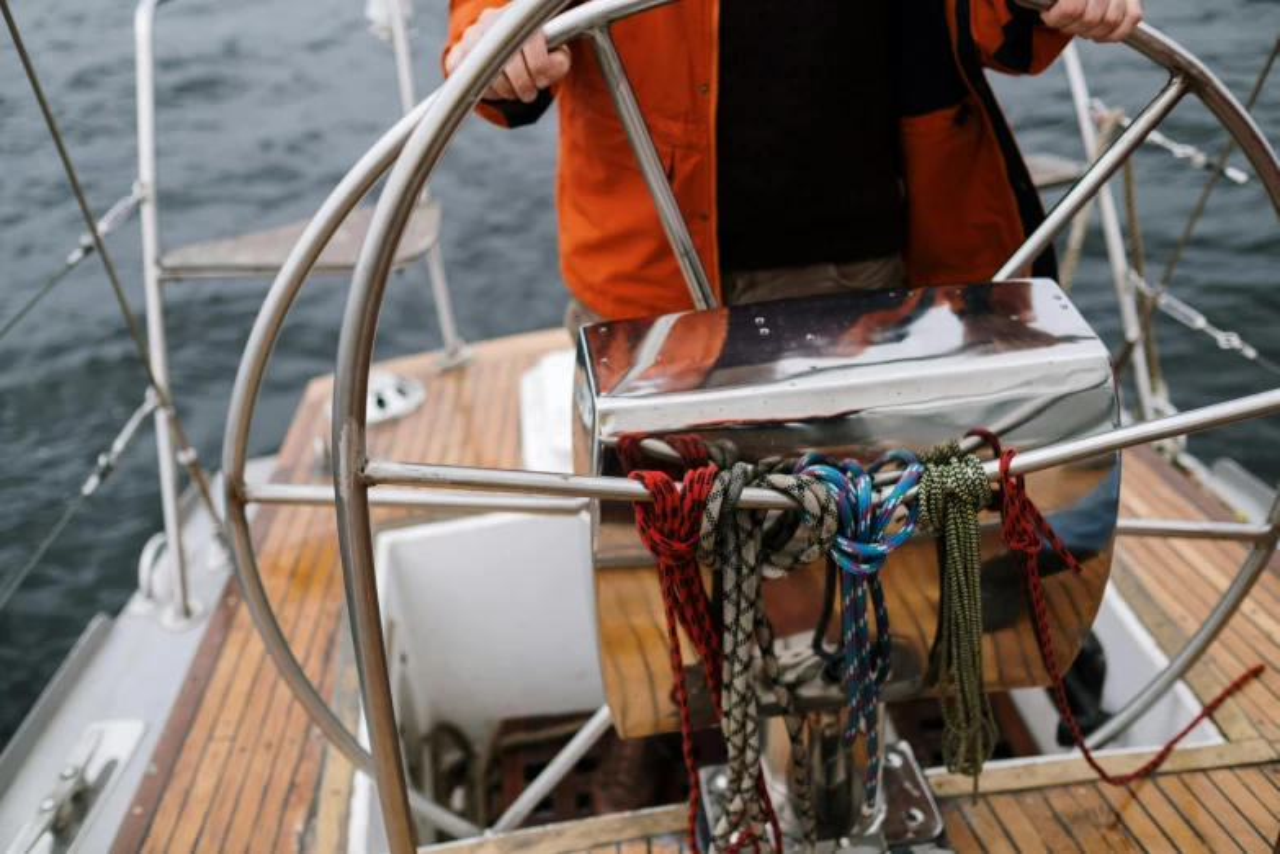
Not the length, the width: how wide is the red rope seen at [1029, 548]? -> ~0.2 feet
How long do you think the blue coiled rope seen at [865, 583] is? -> ~1.0 feet
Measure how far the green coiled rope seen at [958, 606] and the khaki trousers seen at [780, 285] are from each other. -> ~1.8 feet
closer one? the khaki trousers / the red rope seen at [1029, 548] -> the red rope
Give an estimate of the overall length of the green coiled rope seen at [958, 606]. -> ~1.1 feet
